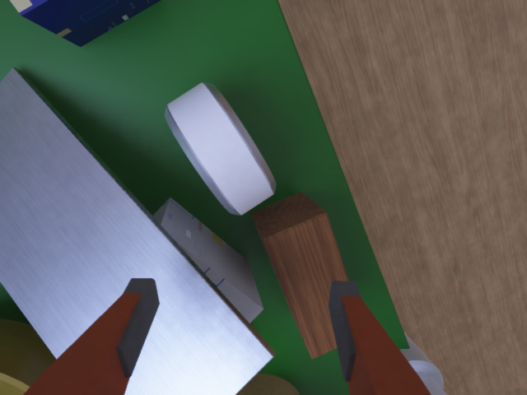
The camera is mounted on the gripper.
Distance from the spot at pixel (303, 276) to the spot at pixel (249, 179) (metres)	0.088 m
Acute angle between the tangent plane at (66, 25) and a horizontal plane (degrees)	90 degrees
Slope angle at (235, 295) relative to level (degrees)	1 degree
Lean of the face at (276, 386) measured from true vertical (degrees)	1 degree
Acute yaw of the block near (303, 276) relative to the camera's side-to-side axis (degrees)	70 degrees
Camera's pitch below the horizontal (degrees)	72 degrees
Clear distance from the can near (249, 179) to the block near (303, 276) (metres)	0.019 m
